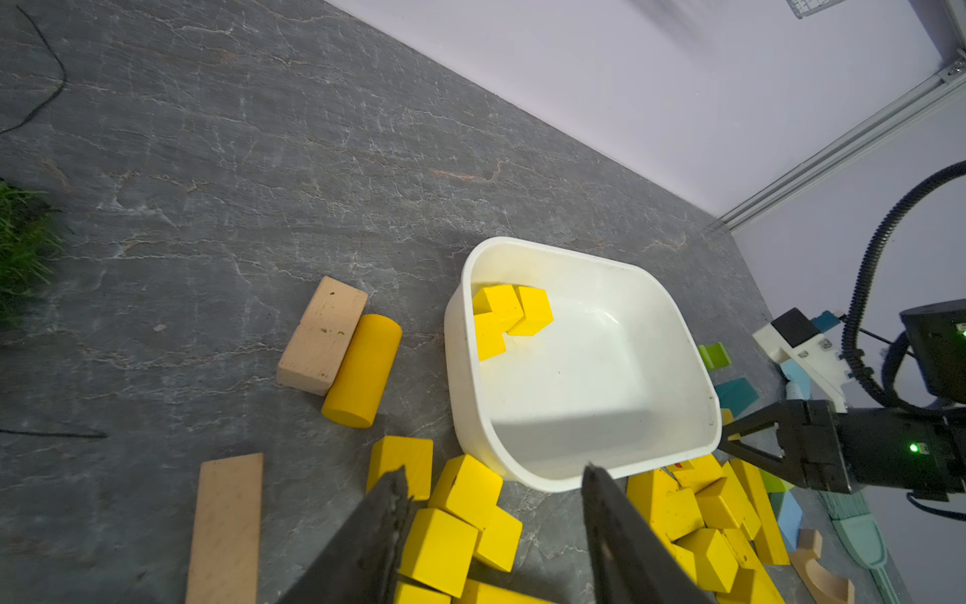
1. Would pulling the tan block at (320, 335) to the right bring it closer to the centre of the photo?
Yes.
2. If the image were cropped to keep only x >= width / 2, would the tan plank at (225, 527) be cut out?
Yes.
